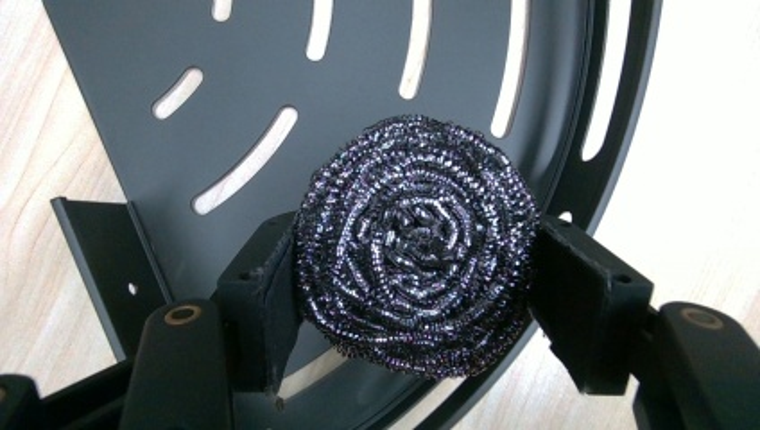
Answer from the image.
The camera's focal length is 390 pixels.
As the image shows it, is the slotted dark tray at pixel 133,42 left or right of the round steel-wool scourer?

left

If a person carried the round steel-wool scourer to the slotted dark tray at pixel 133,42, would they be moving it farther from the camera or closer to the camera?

farther

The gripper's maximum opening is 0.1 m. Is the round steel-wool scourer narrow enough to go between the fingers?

yes

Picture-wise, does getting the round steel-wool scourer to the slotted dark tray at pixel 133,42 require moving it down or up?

up

